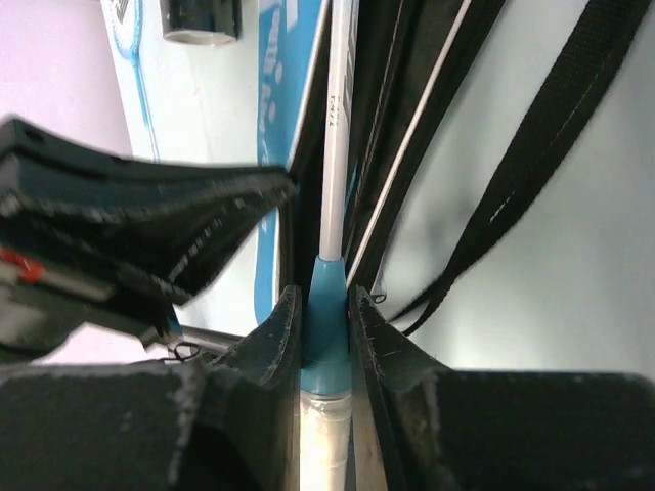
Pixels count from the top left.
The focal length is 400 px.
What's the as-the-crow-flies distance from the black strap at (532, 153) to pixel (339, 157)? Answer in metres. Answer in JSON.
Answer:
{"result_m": 0.113}
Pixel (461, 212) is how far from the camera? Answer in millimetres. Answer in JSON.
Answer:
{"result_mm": 224}
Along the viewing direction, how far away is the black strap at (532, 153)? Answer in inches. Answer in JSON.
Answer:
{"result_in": 7.3}
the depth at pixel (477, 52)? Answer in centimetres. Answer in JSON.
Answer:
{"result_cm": 18.8}
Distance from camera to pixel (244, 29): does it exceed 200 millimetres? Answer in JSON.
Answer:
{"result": true}
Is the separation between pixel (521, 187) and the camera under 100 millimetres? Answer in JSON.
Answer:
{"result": false}
